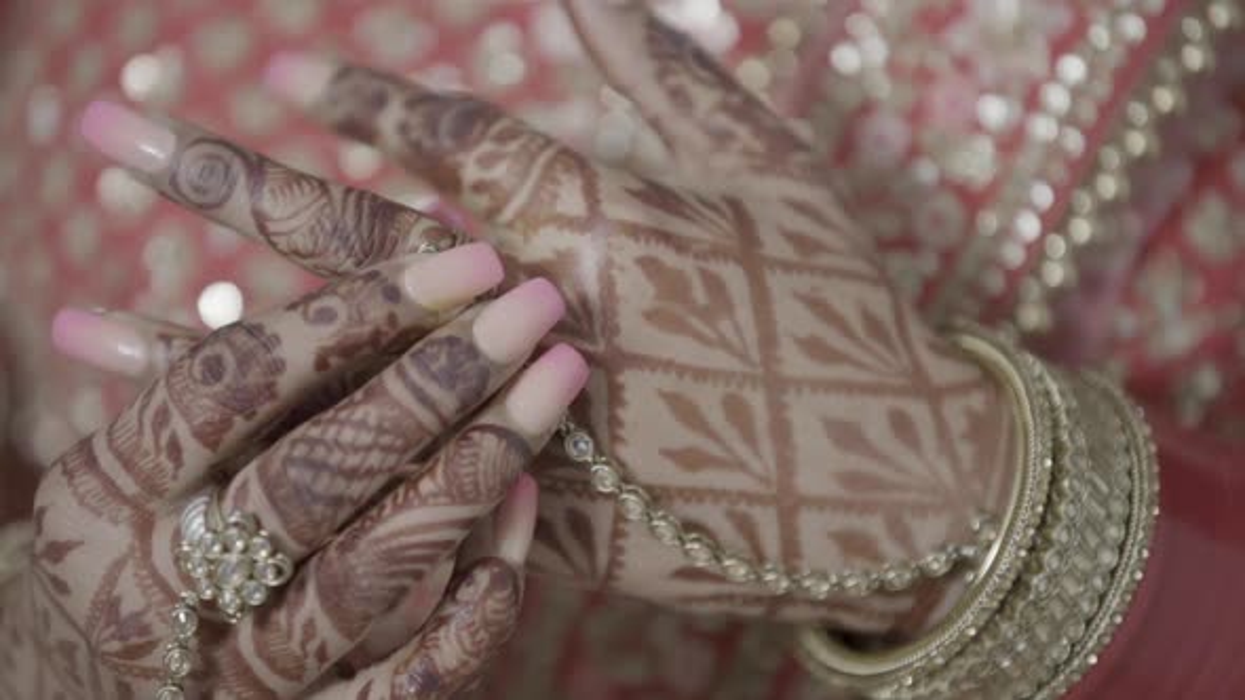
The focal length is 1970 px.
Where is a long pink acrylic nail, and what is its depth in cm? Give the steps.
Position in the image: (454, 277)
Edge pixels: (408, 292), (501, 262)
Span in the image = sqrt((501 - 408)**2 + (292 - 262)**2) = 98 px
True span ~ 1.9 cm
Distance from the camera = focal length * true span / span in the image = 1970 * 1.9 / 98 = 38.2 cm
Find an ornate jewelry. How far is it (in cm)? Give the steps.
Position in the image: (764, 570)
Edge pixels: (566, 452), (971, 561)
Span in the image = sqrt((971 - 566)**2 + (561 - 452)**2) = 419 px
True span ~ 8.7 cm
Distance from the camera = focal length * true span / span in the image = 1970 * 8.7 / 419 = 40.9 cm
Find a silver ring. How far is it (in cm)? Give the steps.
Position in the image: (228, 557)
Edge pixels: (186, 504), (264, 601)
Span in the image = sqrt((264 - 186)**2 + (601 - 504)**2) = 124 px
True span ~ 2.3 cm
Distance from the camera = focal length * true span / span in the image = 1970 * 2.3 / 124 = 36.5 cm
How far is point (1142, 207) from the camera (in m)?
0.487
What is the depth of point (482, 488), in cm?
36.9
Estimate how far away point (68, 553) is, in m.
0.382
